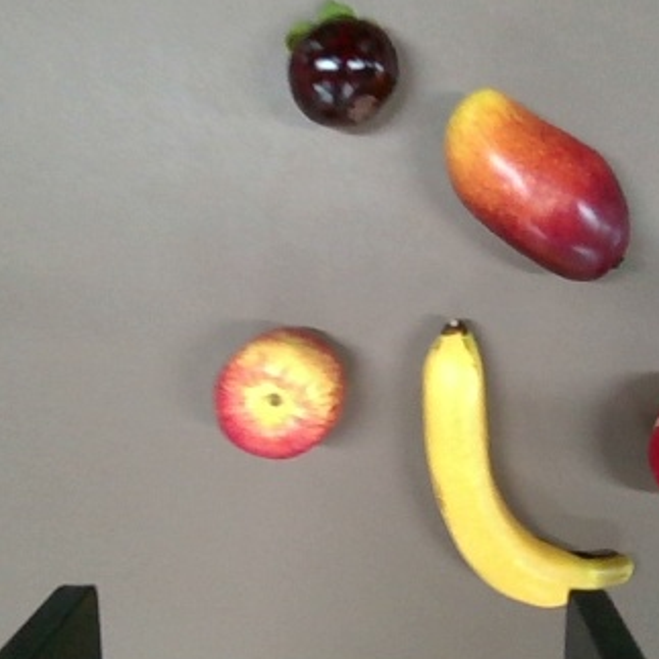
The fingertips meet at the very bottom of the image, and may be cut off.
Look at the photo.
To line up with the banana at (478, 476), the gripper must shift right.
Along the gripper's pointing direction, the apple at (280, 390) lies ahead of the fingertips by 26.9 cm.
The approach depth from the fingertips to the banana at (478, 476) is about 29.3 cm.
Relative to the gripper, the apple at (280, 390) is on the left.
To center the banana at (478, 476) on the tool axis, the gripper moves 6.6 cm to the right and 4.8 cm down.
